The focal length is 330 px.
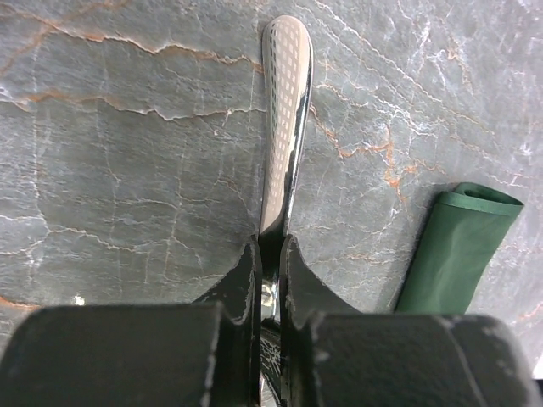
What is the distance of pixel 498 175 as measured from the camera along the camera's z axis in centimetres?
27.9

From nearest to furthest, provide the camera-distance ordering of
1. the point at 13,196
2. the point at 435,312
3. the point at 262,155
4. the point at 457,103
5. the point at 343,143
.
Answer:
the point at 13,196 < the point at 262,155 < the point at 343,143 < the point at 457,103 < the point at 435,312

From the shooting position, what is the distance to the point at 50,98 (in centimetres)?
9.7

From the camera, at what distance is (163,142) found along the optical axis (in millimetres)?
119

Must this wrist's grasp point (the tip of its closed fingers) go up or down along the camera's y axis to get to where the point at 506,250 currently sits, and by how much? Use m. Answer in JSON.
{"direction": "down", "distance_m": 0.029}

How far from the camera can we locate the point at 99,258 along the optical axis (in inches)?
4.65

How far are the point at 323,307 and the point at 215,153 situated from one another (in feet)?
0.255

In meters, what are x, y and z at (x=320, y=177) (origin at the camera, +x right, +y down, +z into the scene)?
(0.022, -0.014, 0.166)

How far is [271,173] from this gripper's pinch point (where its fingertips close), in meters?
0.033

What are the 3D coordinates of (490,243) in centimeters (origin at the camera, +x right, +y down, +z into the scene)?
(16.5, 3.0, 25.3)

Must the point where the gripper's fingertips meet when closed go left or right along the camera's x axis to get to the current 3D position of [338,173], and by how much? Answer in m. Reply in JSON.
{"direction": "right", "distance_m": 0.034}

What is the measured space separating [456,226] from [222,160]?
171mm

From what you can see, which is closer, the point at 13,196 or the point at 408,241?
the point at 13,196

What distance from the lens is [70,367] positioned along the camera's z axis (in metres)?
0.031

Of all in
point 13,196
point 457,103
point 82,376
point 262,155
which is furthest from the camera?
point 457,103

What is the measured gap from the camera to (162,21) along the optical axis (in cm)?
10.8

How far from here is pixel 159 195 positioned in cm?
12.4

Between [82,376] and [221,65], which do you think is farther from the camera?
[221,65]

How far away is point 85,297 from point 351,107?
14.1 centimetres

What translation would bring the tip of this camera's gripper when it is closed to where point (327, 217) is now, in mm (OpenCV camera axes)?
(29, -12, 28)

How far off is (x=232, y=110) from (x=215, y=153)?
0.018 meters

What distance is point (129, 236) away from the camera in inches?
4.79

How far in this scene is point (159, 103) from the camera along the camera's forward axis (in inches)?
4.51

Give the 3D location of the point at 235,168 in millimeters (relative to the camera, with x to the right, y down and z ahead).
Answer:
(-17, -15, 138)

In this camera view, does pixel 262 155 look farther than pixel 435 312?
No

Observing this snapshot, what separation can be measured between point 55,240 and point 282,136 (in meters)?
0.090

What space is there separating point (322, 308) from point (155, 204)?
0.076 meters
